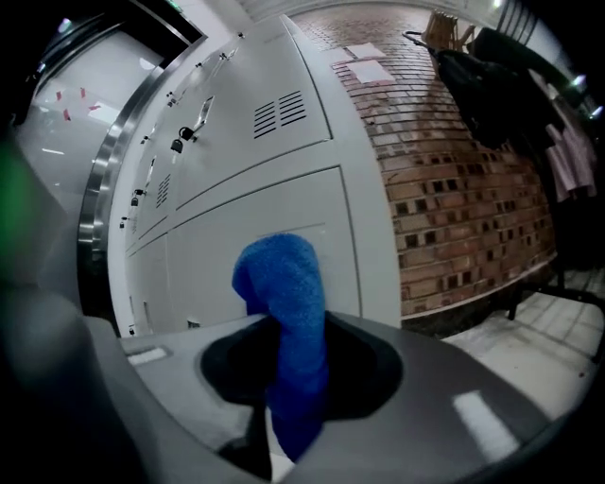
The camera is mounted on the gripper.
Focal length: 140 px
**i need the depth for the point at column 262, row 156
(Unit: centimeters) Reply in plain English.**
13.7 cm or so.

**Estimate the camera's range to the blue cloth at column 282, row 283. (Unit: centimeters) Reply in plain English.**
It's about 8.7 cm away.

**What's the range from the camera to the point at column 393, row 188 in centimeters? Reply in plain English.**
I'd say 10.3 cm.

**Which lies at a shorter distance from the camera: the point at column 389, row 189 or the point at column 246, row 238? Reply in plain English.**
The point at column 389, row 189 is nearer.

**Estimate the real-world distance between the blue cloth at column 282, row 283 and the point at column 262, row 156. (Unit: centimeters) Reply in plain English.**
Close to 13.2 cm.

**Relative to the camera, is the point at column 190, row 296 nearer than the point at column 371, row 251?**
No.

